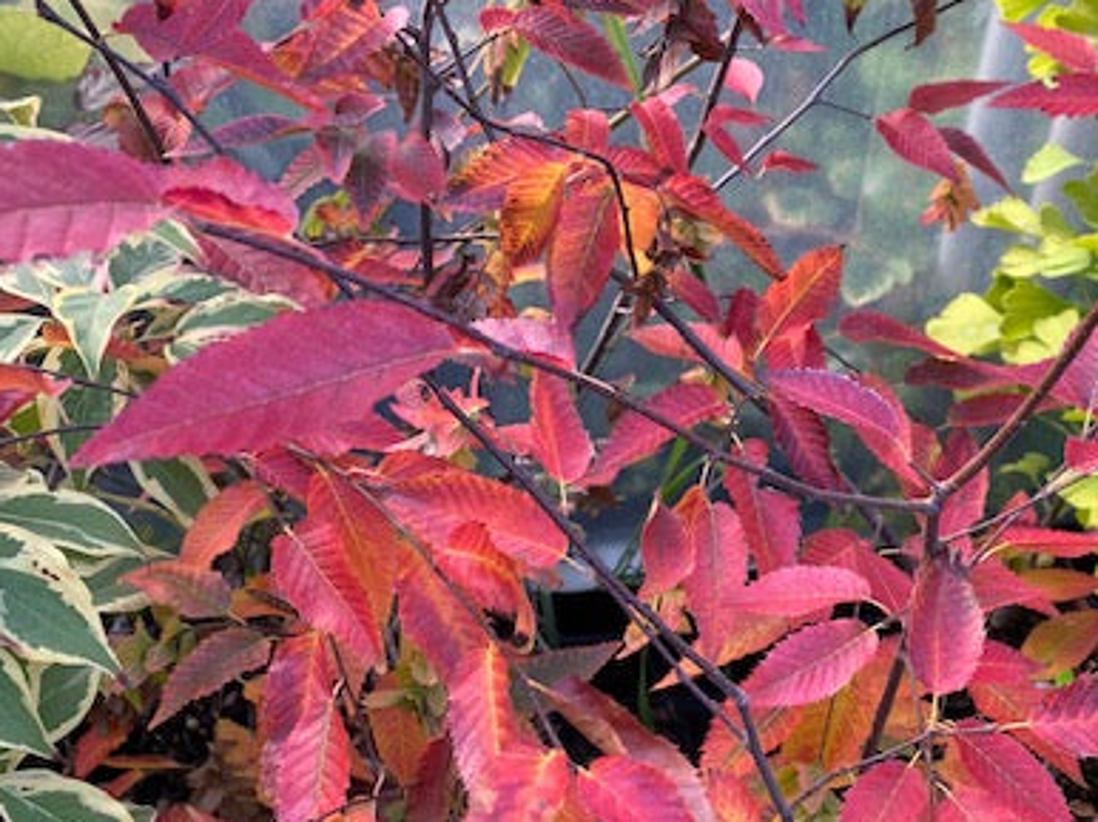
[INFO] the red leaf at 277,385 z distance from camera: 39.3 cm.
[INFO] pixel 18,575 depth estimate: 63.0 cm.
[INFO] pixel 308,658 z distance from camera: 60.3 cm.
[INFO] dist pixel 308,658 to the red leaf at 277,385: 22.3 cm.
